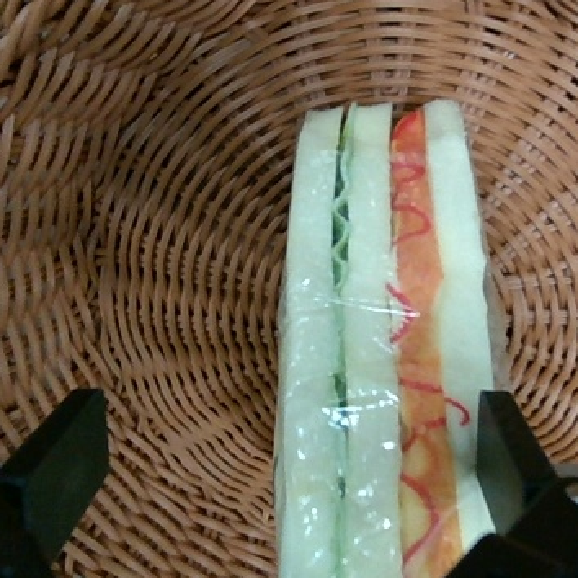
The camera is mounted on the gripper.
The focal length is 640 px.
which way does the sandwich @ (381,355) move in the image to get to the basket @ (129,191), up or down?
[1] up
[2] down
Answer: [1] up
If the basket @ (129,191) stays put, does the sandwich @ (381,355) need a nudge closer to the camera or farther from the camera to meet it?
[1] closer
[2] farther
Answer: [2] farther
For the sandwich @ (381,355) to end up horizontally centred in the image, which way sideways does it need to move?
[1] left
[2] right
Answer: [1] left
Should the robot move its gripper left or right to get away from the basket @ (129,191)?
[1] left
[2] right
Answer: [2] right
